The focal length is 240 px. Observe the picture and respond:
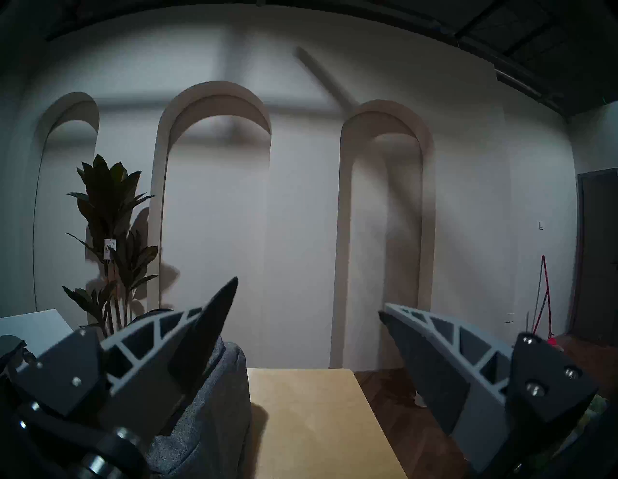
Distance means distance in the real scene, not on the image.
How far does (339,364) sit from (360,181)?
1.49m

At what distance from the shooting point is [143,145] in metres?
1.47

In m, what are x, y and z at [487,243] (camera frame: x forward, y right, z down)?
(1.811, 1.524, 0.029)

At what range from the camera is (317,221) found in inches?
64.54

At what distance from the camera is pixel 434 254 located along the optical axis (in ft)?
5.72

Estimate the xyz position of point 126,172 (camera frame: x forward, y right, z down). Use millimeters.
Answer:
(1362, -1149, -429)

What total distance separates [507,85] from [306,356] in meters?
3.49

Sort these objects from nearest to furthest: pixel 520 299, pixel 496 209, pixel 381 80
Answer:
pixel 381 80 < pixel 496 209 < pixel 520 299

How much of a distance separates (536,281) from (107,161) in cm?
407.5

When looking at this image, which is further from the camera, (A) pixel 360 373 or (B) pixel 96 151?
(A) pixel 360 373

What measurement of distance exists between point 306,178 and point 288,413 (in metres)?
1.43

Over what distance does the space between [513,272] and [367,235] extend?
1617 millimetres

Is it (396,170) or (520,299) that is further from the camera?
(520,299)

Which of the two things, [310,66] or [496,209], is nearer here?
[310,66]

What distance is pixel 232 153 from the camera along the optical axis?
5.723ft

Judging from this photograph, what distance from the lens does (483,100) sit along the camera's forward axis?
72.37 inches

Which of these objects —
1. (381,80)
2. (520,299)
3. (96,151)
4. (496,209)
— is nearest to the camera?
(96,151)

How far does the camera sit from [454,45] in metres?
1.80

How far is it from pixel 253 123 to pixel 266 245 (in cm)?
96.2

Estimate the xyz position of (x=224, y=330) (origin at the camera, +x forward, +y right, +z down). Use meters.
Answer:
(1.739, -0.621, 0.690)

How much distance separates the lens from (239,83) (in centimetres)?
156.5

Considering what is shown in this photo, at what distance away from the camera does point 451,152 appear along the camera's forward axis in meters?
1.77

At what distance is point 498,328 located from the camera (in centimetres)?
183.4
